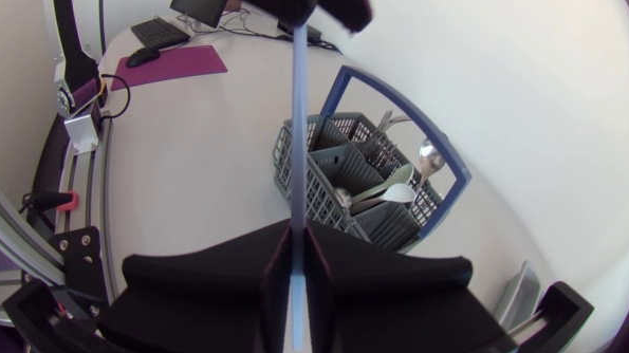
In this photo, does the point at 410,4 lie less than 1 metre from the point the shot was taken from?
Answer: Yes.
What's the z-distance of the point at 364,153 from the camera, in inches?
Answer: I'd estimate 14.1 inches.
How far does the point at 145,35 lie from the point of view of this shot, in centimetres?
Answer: Somewhere near 68.0 centimetres.
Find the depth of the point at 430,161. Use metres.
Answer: Depth: 0.305 metres.
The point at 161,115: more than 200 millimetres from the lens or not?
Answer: Yes.
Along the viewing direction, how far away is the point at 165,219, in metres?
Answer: Roughly 0.294 metres.
